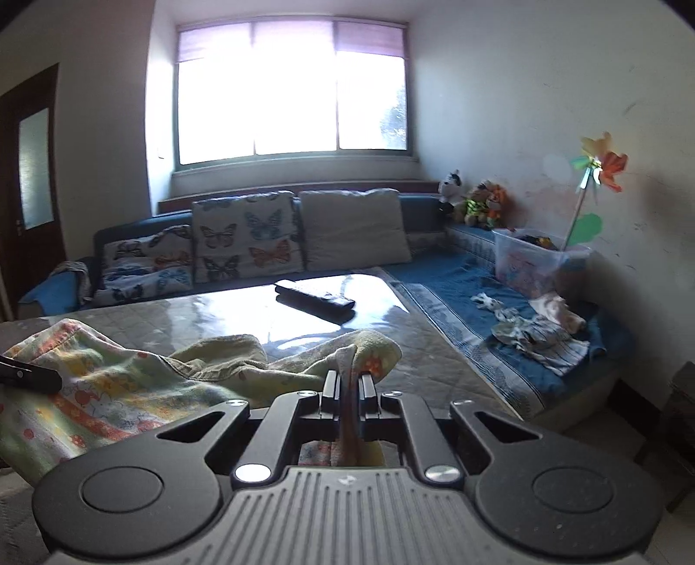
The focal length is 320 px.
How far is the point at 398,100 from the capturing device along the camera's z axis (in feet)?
8.300

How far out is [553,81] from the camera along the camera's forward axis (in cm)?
103.7

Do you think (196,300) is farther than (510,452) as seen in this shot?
Yes

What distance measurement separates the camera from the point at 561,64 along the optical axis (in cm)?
94.7

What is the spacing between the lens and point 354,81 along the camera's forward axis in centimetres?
237.6

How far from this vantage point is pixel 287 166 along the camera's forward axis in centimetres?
243.3

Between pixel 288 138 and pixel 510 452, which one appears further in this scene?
pixel 288 138

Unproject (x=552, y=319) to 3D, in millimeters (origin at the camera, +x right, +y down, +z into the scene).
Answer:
(733, 65, 986)

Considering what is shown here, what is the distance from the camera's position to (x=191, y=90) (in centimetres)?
208.6

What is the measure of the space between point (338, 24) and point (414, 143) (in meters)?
1.343

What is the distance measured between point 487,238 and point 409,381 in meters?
1.482

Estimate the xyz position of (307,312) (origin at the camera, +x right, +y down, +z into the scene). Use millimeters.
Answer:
(-62, 18, 499)

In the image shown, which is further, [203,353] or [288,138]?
[288,138]

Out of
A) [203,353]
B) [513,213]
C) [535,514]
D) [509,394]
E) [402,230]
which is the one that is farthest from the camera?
[402,230]

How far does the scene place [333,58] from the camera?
2.237m

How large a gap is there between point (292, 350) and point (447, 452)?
13.73 inches

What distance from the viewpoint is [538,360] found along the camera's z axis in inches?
33.14

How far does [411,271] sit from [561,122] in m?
1.115

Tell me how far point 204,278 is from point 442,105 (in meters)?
2.068

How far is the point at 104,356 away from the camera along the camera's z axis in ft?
0.699

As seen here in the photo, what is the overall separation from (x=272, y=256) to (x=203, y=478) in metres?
1.732

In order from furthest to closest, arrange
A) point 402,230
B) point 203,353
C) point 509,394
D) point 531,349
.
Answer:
point 402,230, point 531,349, point 509,394, point 203,353

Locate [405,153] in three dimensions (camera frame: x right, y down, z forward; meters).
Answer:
(0.530, -1.341, 2.687)
